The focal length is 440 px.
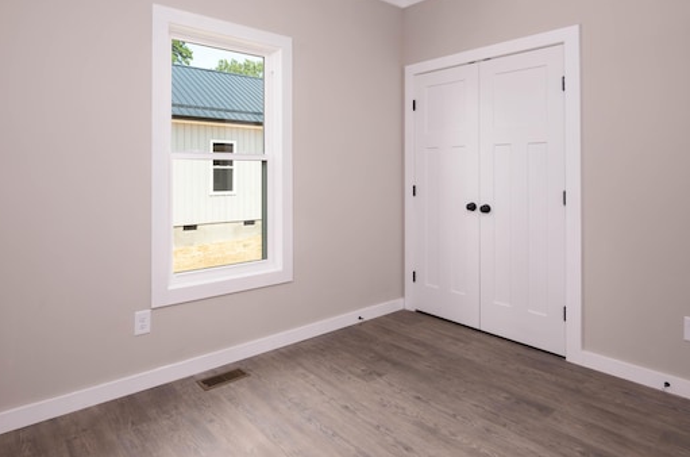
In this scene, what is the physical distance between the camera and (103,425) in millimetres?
2195

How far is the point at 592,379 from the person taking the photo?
108 inches

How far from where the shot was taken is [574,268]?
9.64 feet

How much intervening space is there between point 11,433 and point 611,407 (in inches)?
119

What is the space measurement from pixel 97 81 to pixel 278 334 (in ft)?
6.44

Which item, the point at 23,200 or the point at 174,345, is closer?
the point at 23,200

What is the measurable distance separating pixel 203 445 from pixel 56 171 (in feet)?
5.03

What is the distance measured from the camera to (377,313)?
152 inches

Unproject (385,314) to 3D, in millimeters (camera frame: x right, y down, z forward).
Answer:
(351, 746, 3917)

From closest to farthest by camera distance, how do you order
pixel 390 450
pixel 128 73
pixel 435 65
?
pixel 390 450 → pixel 128 73 → pixel 435 65

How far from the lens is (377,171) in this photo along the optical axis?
381 cm

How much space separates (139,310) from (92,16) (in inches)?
63.7

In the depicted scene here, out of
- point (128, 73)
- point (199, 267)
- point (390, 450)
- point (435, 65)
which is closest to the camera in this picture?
point (390, 450)

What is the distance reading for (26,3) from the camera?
2.08 metres

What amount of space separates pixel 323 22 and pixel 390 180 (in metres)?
1.41

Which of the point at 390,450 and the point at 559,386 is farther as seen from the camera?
the point at 559,386

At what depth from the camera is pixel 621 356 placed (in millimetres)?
2774

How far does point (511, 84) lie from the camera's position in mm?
3195

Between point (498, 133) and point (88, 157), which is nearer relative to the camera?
point (88, 157)

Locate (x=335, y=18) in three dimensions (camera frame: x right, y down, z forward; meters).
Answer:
(-0.08, -1.65, 3.41)

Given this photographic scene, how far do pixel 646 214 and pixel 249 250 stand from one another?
2512mm

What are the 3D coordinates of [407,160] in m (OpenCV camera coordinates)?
(0.55, -0.61, 3.96)

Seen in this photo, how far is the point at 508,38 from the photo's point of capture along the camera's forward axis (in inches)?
125
